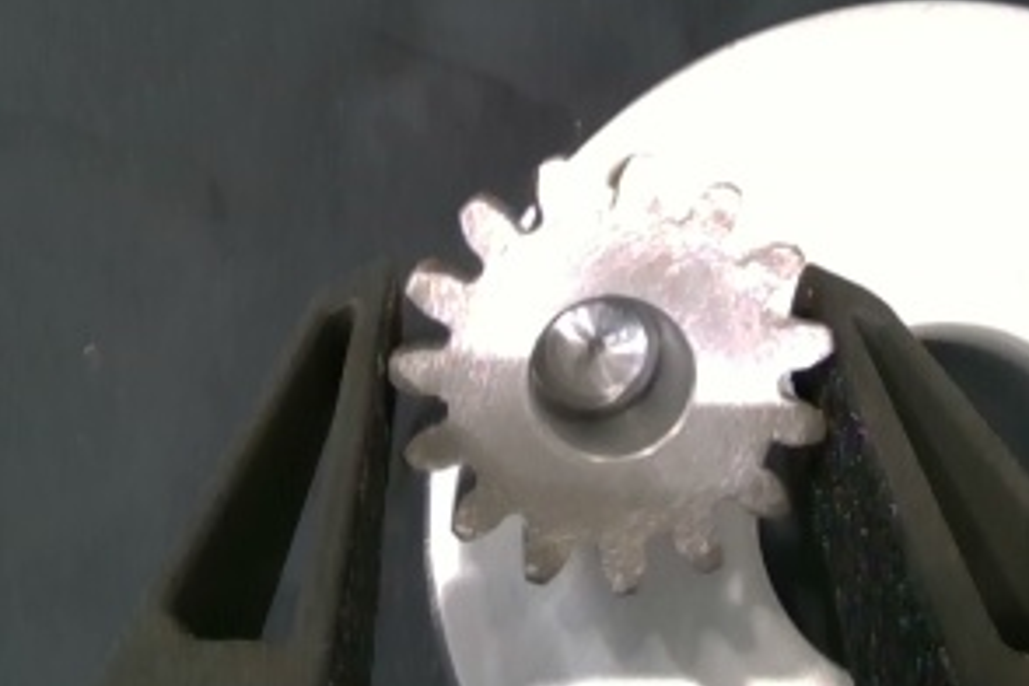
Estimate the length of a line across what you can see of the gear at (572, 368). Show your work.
True size ≈ 3.7 cm
Edges: (393, 354), (787, 387)
Apparent size = √((787 − 393)² + (387 − 354)²) = 395 px
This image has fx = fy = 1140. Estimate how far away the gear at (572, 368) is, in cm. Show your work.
Depth = focal length × true size ÷ apparent size = 1140 × 3.7 ÷ 395 = 10.7 cm
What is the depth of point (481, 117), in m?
0.159
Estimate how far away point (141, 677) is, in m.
0.073
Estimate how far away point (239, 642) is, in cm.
7.5
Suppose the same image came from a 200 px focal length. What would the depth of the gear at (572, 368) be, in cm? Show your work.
Depth = focal length × true size ÷ apparent size = 200 × 3.7 ÷ 395 = 1.9 cm
